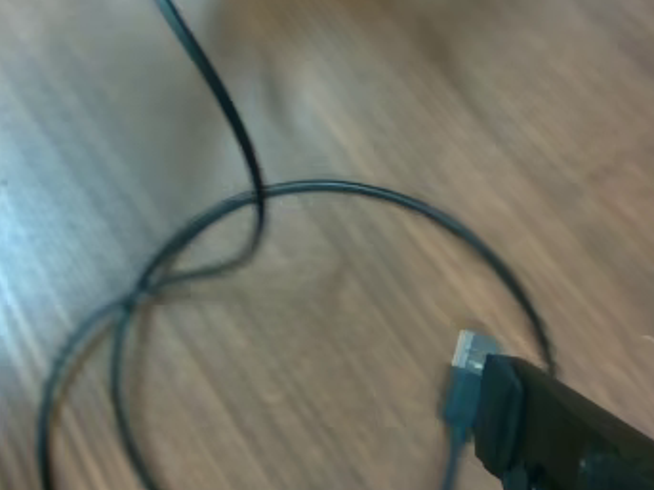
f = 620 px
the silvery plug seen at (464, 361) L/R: right
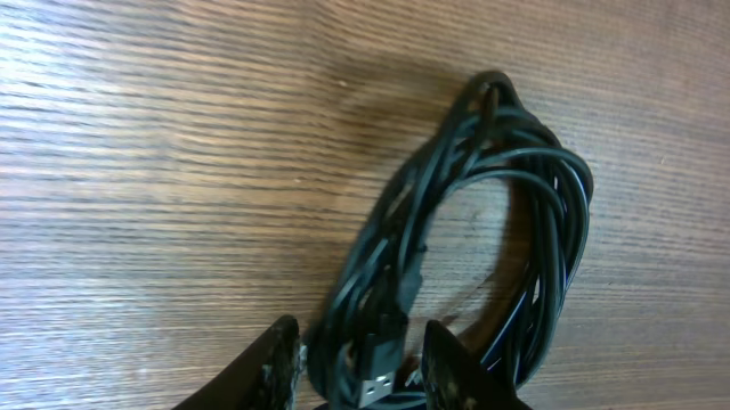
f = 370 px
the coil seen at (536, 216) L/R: right
